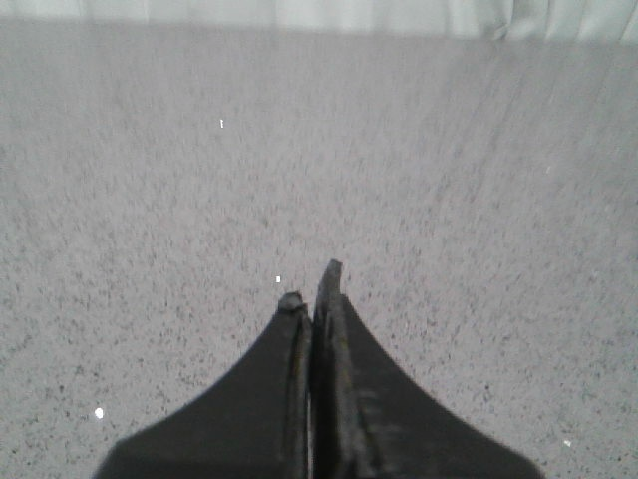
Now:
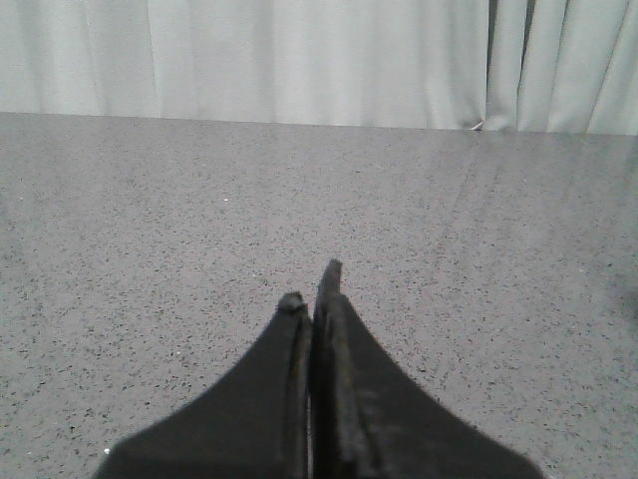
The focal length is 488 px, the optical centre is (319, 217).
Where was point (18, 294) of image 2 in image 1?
[0, 236]
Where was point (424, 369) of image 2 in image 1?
[433, 324]
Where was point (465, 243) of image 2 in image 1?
[482, 176]
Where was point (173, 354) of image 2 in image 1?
[169, 306]
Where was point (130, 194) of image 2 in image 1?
[116, 115]
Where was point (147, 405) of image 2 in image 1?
[142, 364]
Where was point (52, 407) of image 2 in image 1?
[42, 366]
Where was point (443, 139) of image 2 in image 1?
[462, 47]
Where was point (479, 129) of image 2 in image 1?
[503, 37]
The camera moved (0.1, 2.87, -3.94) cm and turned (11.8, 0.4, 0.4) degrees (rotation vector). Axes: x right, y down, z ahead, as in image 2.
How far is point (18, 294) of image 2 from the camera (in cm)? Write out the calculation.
In image 1: (0, 236)
Lens distortion: small
Corrected for the turn = (0, 236) rotated by (-11.8, -0.4, -0.4) degrees = (-14, 342)
Shift in y = 342 − 294 = 48 px
Pixels from centre = 342 − 217 = 125 px
Depth = (focal length × move down − pixels from centre × move ahead) ÷ shift = (488 × 2.87 − 125 × (-3.94)) ÷ 48 = (1400.56 − (-492.5)) ÷ 48 = 1893.06 ÷ 48 = 39.4 cm
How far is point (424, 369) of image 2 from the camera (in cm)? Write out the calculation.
In image 1: (433, 324)
Lens distortion: small
Corrected for the turn = (433, 324) rotated by (-11.8, -0.4, -0.4) degrees = (438, 435)
Shift in y = 435 − 369 = 66 px
Pixels from centre = 435 − 217 = 218 px
Depth = (focal length × move down − pixels from centre × move ahead) ÷ shift = (488 × 2.87 − 218 × (-3.94)) ÷ 66 = (1400.56 − (-858.92)) ÷ 66 = 2259.48 ÷ 66 = 34.2 cm
